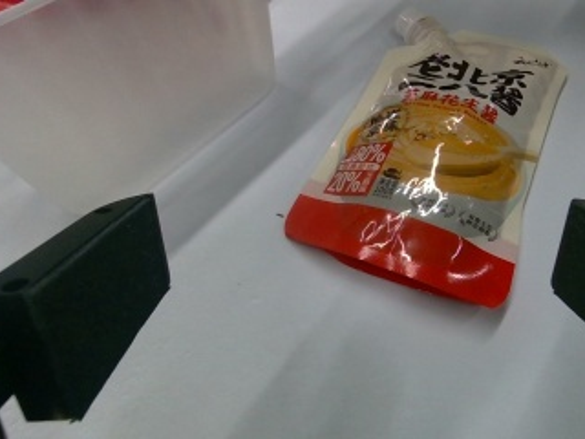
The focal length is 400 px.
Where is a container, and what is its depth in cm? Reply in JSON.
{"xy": [97, 85], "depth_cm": 14.2}
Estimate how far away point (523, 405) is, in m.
0.129
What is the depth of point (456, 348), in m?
0.141
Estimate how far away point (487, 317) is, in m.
0.146
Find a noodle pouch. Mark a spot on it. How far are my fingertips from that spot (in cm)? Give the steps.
Where the fingertips would meet: at (368, 226), depth ≈ 11.2 cm
Noodle pouch: at (408, 205), depth ≈ 15.3 cm
Ahead = object depth - fingertip depth = 15.3 - 11.2 = 4.1 cm
Right of the fingertips ≈ 1.9 cm
Down from the fingertips ≈ -0.7 cm
Distance = sqrt(ahead^2 + right^2 + down^2) = sqrt(4.1^2 + 1.9^2 + (-0.7)^2) = 4.6 cm
